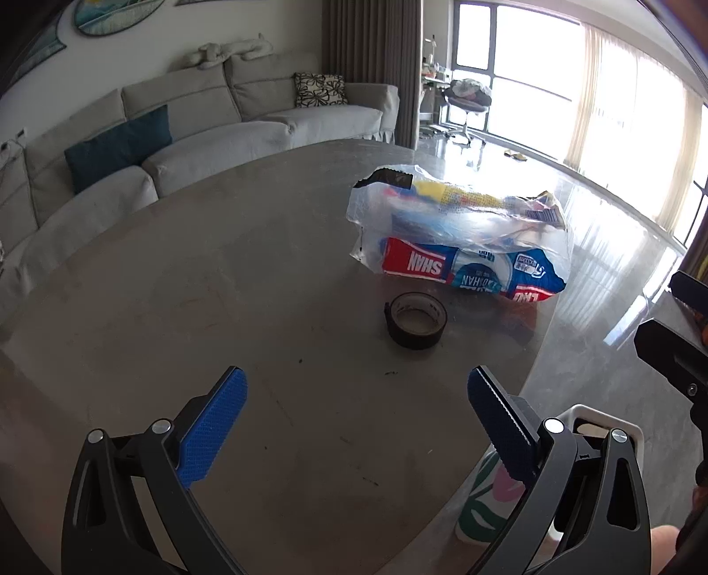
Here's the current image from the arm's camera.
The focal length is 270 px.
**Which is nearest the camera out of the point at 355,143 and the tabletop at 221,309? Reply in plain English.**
The tabletop at 221,309, by the look of it.

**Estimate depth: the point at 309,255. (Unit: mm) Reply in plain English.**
303 mm or so.

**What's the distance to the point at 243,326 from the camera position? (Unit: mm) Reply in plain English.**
Looks like 231 mm.

